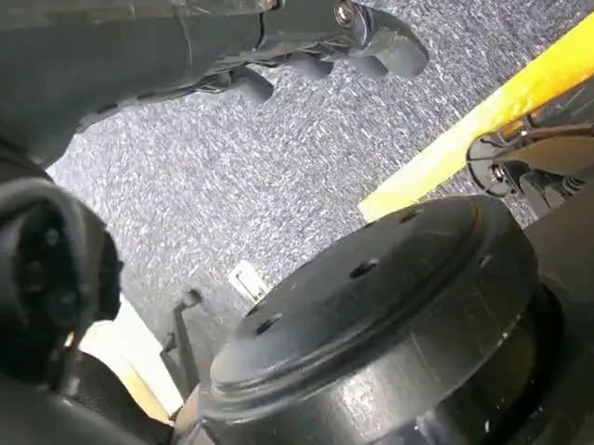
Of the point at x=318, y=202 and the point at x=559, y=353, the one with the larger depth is the point at x=318, y=202.
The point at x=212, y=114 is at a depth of 60.2 cm.
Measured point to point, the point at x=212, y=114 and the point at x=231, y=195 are 12.3 cm apart.
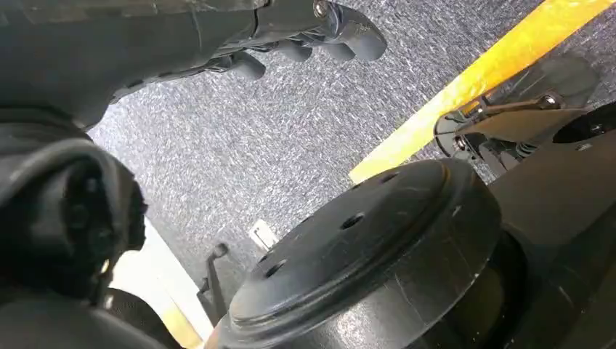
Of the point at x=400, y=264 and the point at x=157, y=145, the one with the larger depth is the point at x=157, y=145.
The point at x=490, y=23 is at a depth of 38.1 cm.
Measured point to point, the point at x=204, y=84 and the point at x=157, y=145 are 20.0 cm apart.
